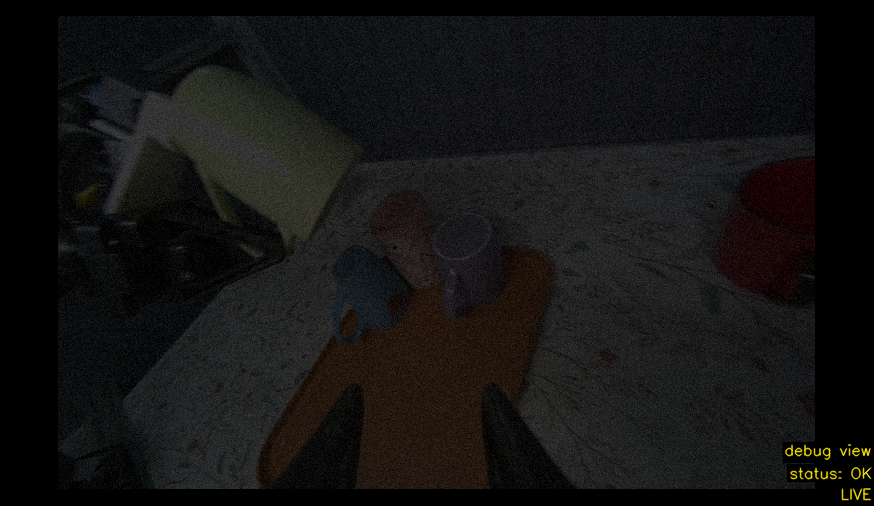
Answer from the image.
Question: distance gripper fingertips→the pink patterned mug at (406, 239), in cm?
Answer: 24.7

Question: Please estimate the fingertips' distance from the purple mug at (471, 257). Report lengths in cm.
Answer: 21.5

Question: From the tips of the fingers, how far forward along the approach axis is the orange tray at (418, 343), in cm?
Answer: 20.0

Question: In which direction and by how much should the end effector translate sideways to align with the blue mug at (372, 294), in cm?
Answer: left 6.3

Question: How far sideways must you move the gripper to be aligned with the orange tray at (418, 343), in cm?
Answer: left 0.4

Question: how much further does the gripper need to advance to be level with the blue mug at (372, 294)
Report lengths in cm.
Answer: 22.2

